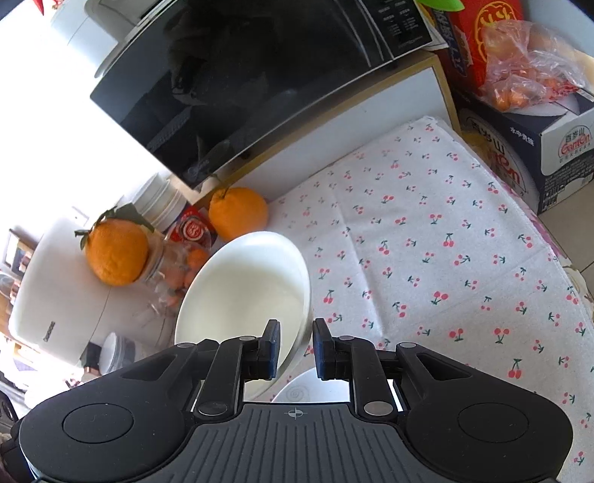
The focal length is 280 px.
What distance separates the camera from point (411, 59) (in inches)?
14.91

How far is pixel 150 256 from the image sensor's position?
377 millimetres

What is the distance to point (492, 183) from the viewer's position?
273mm

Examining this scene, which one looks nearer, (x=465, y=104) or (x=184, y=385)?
(x=184, y=385)

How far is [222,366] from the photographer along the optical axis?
0.074 metres

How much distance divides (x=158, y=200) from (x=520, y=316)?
20.18 inches

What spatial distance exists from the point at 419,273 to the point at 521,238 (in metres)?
0.122

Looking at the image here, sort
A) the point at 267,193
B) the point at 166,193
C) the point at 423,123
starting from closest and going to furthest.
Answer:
the point at 423,123
the point at 166,193
the point at 267,193

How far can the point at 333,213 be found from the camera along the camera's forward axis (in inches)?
15.91

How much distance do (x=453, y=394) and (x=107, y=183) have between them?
82.0cm

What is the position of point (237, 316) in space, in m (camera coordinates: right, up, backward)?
(-0.043, -0.053, -0.194)

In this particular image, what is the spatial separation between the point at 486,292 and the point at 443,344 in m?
0.065

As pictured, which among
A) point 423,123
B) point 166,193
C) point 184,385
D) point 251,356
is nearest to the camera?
point 184,385

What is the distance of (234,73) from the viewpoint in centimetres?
32.8

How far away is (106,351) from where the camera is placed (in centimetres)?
33.9

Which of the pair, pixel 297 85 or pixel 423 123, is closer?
pixel 297 85

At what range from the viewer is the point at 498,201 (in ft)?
0.847

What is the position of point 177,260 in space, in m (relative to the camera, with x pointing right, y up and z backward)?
(-0.183, -0.028, -0.407)

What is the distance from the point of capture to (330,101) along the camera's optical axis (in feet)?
1.415

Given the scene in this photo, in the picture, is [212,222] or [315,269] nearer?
[315,269]

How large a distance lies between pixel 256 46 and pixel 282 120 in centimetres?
11.8

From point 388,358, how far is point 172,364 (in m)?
0.070

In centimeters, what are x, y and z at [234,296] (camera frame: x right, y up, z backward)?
(-4.5, -4.0, -19.7)
